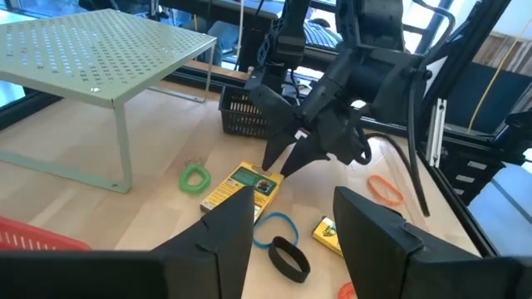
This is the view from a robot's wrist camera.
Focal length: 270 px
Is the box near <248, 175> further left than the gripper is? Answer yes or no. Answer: Yes
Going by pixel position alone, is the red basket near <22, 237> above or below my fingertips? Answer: Below
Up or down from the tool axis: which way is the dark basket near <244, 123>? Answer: Down
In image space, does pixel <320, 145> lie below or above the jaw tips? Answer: Above
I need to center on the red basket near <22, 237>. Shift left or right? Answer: Left
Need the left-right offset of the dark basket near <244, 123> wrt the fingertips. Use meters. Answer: 0.054 m left
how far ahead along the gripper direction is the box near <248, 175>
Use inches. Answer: Around 10.4 in
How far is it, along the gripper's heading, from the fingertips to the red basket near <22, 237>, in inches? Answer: Around 3.1 in
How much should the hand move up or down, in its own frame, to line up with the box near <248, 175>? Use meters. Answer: 0.112 m down
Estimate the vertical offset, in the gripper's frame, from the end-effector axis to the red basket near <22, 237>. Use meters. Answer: 0.080 m down
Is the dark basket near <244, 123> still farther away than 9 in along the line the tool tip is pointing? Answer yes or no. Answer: Yes
